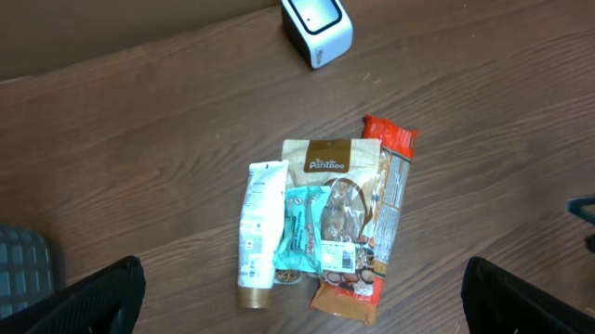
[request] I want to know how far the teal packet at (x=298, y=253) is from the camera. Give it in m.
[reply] Somewhere near 0.422 m.
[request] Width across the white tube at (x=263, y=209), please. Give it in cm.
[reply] I'd estimate 6.1 cm.
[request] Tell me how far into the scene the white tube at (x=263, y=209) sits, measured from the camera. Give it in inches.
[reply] 17.8 in from the camera.
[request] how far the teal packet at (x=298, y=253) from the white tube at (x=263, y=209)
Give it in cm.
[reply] Roughly 8.4 cm.
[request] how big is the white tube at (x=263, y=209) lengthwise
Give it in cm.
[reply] About 21.1 cm.
